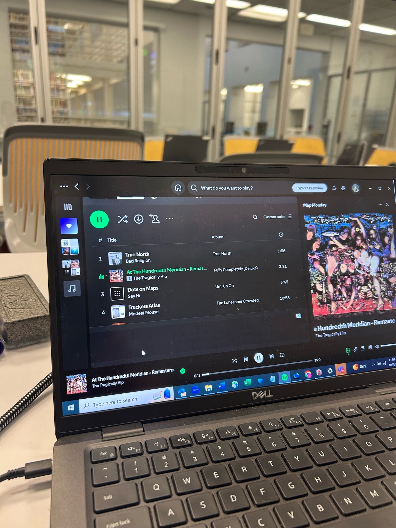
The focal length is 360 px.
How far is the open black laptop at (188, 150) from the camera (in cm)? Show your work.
Edges: (163, 147), (207, 149)
Physical size ≈ 18.0 cm
Size in pixels = √((207 - 163)² + (149 - 147)²) = 44 px
Depth = focal length × physical size / size in pixels = 360 × 18.0 / 44 = 147.3 cm
